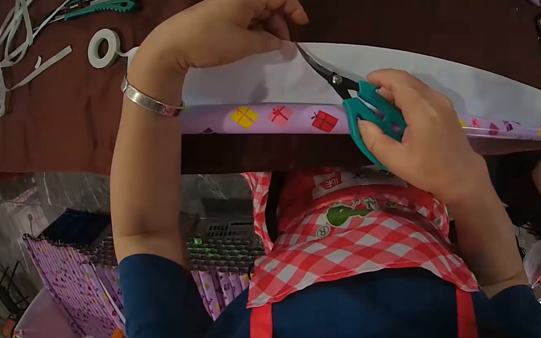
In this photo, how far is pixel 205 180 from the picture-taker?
3.747 feet

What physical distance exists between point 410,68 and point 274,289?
10.62 inches

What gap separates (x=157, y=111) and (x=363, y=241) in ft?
0.674

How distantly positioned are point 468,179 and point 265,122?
203 mm

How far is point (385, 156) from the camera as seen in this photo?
0.198 m

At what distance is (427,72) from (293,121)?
0.176m

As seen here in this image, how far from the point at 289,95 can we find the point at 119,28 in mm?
229

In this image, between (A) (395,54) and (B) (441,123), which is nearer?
(B) (441,123)

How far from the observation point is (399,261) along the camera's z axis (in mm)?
153

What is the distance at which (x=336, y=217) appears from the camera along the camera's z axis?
292mm

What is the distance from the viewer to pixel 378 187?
0.353 metres

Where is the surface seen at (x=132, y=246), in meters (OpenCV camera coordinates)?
(-0.133, 0.075, 0.205)

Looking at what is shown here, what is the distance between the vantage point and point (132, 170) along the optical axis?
190 millimetres

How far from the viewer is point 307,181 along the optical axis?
16.22 inches

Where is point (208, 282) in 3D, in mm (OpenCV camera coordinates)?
(-179, 320, 636)

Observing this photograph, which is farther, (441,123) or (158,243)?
(158,243)

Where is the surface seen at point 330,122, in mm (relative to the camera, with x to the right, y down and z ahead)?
(60, -47, 244)

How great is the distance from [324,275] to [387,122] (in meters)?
0.149

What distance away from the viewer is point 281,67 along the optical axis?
24.0 cm

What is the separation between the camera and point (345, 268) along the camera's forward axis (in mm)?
167
